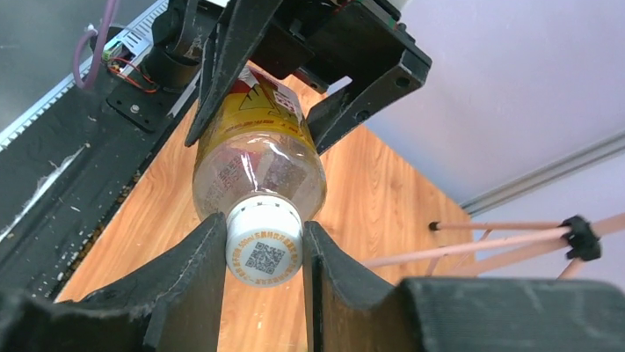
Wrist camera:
Under the convention that brightness falls off with distance from the lens in a depth image, which object shows up more dimly, the yellow label at (261, 108) or the white cap at (264, 223)?
the yellow label
After exchanging the positions of the yellow label at (261, 108) and the white cap at (264, 223), would the camera see the white cap at (264, 223) as the more distant of the two?
yes
